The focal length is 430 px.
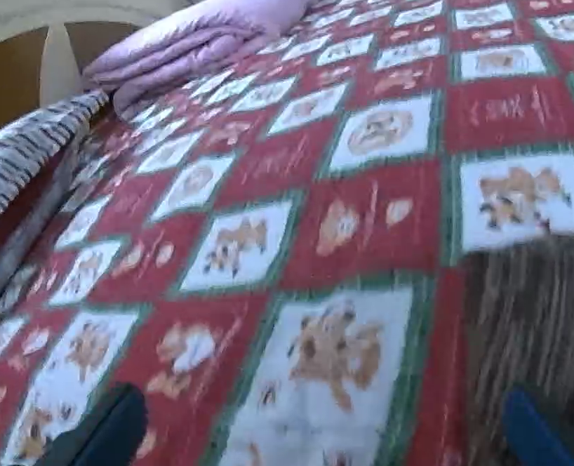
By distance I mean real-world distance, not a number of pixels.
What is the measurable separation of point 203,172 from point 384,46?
10.91 inches

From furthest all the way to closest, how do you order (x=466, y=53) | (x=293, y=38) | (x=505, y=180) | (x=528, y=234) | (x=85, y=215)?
(x=293, y=38) > (x=85, y=215) > (x=466, y=53) > (x=505, y=180) > (x=528, y=234)

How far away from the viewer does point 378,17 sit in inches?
25.21

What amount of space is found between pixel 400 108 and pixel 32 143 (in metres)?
0.511

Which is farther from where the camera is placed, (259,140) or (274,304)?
(259,140)

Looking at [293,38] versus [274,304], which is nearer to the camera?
[274,304]

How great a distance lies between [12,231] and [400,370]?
548 millimetres

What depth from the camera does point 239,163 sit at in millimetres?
398

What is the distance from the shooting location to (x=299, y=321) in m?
0.216

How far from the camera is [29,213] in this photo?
1.770 ft

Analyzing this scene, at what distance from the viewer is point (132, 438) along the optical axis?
0.097m

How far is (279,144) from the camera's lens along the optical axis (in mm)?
389

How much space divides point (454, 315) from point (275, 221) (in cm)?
15.4

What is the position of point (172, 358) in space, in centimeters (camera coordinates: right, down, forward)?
(-6.9, 7.3, 24.0)

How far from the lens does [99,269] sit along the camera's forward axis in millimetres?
375

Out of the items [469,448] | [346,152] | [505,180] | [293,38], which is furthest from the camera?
[293,38]

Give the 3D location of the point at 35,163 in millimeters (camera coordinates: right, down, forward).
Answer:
(-364, -105, 539)

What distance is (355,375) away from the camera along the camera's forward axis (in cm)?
17.5

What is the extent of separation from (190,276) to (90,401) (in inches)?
4.40

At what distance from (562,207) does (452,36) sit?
0.332 metres

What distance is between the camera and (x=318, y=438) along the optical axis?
159mm

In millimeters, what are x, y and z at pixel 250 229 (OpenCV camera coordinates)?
(-26, -2, 307)

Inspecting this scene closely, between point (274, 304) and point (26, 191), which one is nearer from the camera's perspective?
point (274, 304)
